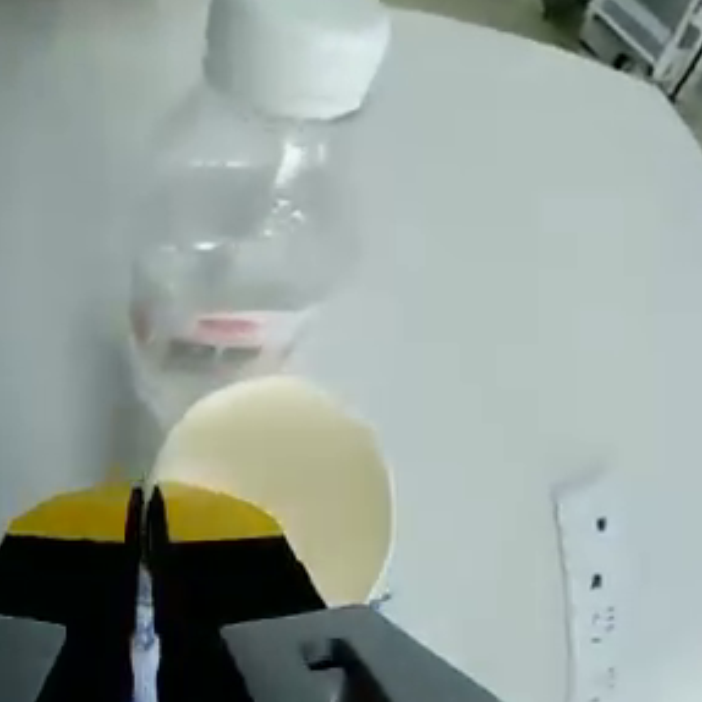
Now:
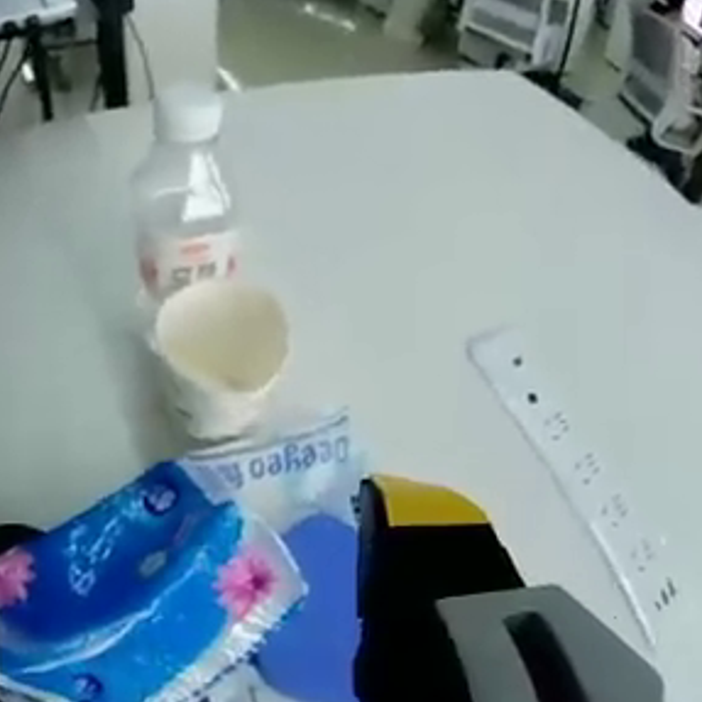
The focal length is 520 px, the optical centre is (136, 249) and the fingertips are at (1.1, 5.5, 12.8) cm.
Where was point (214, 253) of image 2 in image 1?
[261, 336]
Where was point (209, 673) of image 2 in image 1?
out of view
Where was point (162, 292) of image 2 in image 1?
[158, 361]
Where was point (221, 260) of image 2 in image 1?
[271, 347]
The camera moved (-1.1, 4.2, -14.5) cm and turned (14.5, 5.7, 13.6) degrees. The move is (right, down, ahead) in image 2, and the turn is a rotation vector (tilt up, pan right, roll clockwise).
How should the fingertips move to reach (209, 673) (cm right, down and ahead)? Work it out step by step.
Match in image 1: out of view, so can't triangulate
Depth: about 17.1 cm
Right of the camera: about 3.2 cm
Down from the camera: about 18.9 cm
Offset = (right, down, depth) - fingertips = (3.2, 18.9, 17.1) - (1.1, 5.5, 12.8) = (2.1, 13.4, 4.3) cm
Between the fingers? no
